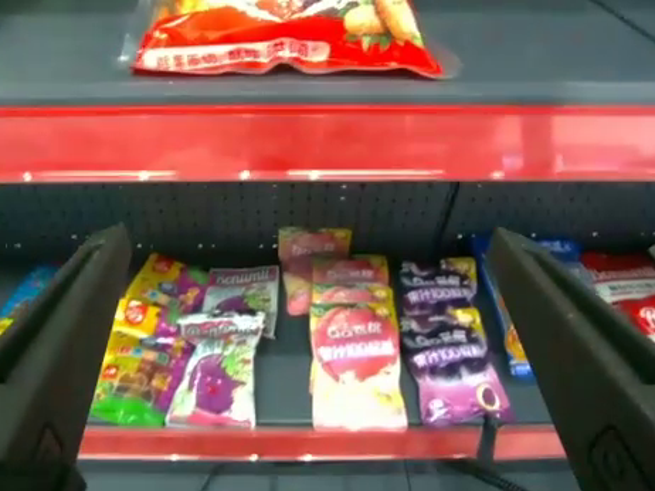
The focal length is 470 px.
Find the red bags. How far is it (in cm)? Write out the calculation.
Pixel: (285, 36)
Edges: (144, 35), (425, 39)
Apparent span = sqrt((425 - 144)**2 + (39 - 35)**2) = 281 px
Actual span ~ 15.8 cm
Depth = focal length * actual span / apparent span = 470 * 15.8 / 281 = 26.4 cm
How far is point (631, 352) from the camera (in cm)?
8.8
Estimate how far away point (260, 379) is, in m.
0.585
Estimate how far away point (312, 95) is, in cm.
24.5
